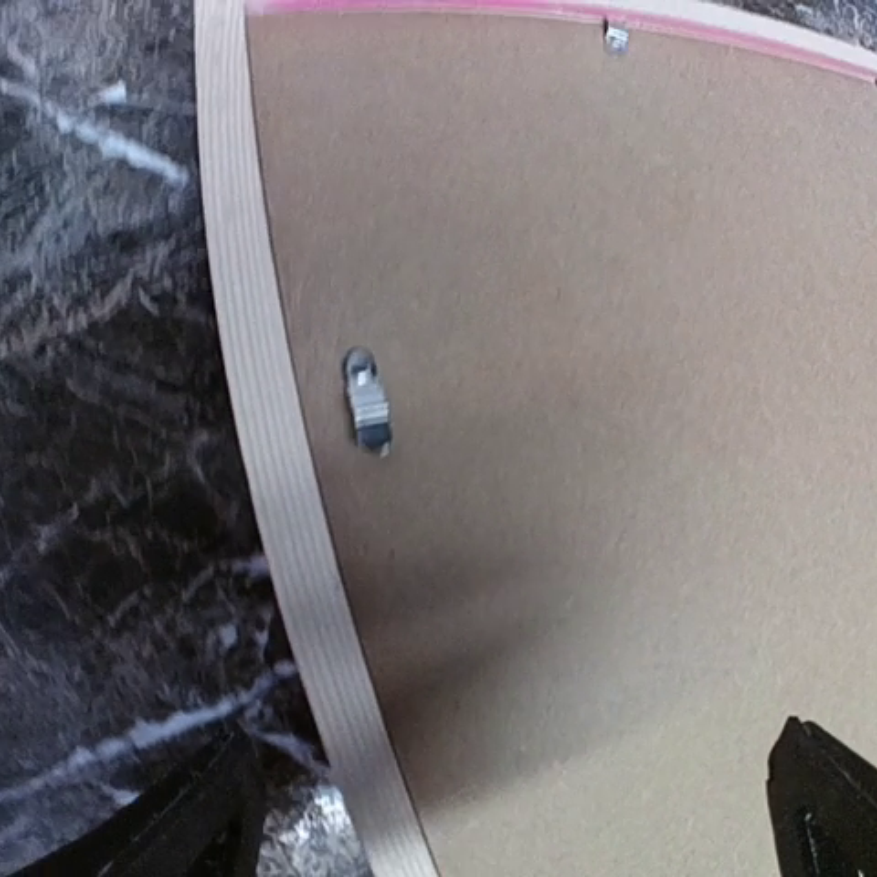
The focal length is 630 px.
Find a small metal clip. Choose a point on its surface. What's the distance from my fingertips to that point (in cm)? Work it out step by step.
Where the fingertips would meet: at (518, 772), depth: about 9.2 cm
Small metal clip: at (362, 382), depth: about 14.1 cm
Forward = object depth - fingertip depth = 14.1 - 9.2 = 4.9 cm
Right of the fingertips: about -3.5 cm
Down from the fingertips: about -6.7 cm
Total distance = sqrt(forward^2 + right^2 + down^2) = sqrt(4.9^2 + (-3.5)^2 + (-6.7)^2) = 9.0 cm
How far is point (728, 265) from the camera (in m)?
0.183
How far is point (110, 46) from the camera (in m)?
0.136
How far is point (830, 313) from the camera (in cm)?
19.8
